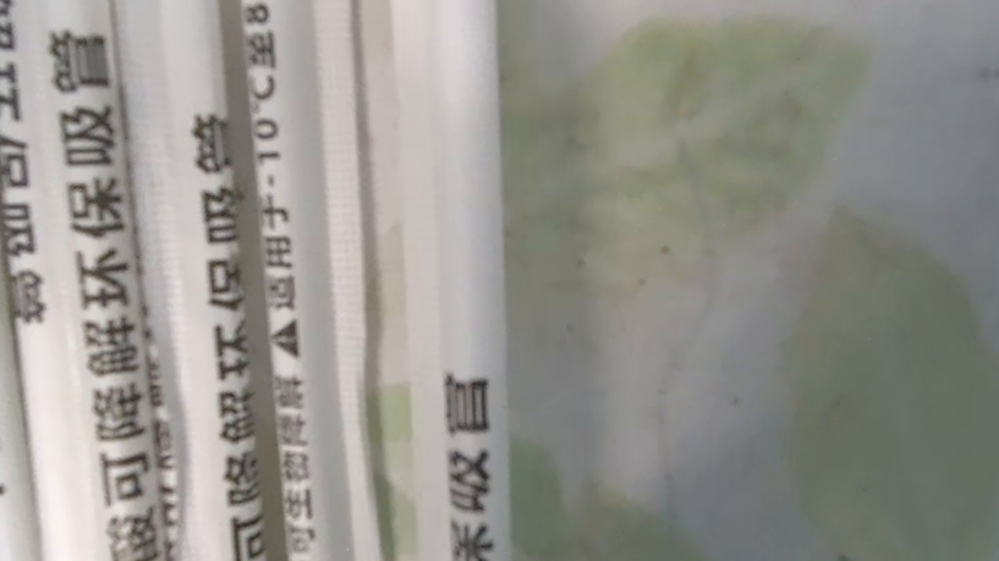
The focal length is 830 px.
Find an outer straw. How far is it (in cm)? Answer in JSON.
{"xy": [432, 42], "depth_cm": 9.3}
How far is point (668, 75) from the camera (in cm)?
9.4
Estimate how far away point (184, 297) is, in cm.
10.0
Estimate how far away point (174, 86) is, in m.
0.096
